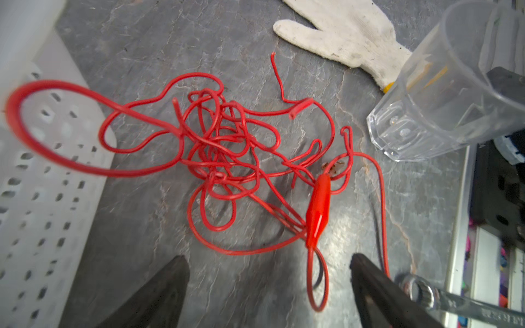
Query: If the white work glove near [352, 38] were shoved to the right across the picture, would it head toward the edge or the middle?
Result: the edge
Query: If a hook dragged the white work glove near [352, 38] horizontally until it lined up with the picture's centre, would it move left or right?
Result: left
